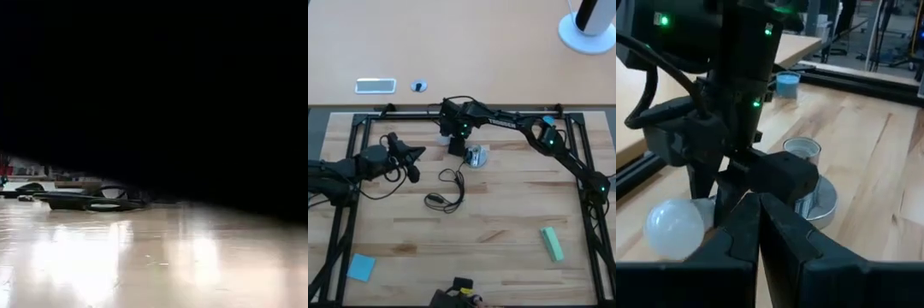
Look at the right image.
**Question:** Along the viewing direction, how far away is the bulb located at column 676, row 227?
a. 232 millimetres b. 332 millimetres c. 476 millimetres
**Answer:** a.

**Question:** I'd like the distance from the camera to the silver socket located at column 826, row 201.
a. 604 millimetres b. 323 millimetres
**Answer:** b.

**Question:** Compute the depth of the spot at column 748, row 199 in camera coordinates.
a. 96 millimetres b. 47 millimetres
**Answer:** a.

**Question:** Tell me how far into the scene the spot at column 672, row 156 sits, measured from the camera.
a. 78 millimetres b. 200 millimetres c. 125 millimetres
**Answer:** b.

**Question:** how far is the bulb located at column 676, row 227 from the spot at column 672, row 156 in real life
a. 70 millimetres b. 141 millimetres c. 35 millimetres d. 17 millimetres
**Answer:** a.

